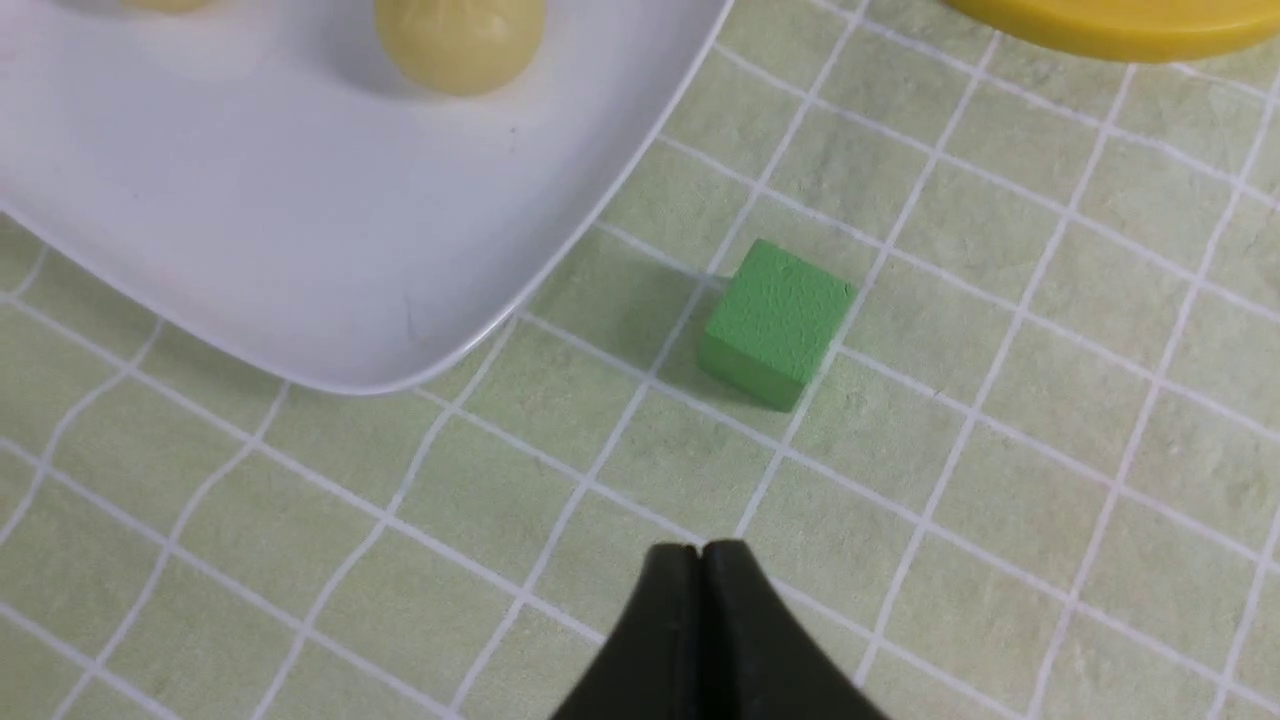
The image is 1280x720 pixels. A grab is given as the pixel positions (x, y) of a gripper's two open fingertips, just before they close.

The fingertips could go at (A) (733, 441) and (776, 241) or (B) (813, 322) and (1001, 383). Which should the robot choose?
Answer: A

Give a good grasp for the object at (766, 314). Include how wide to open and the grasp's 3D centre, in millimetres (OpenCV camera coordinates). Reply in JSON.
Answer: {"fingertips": [[690, 299], [847, 382]], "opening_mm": 56, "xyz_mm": [35, -12, 289]}

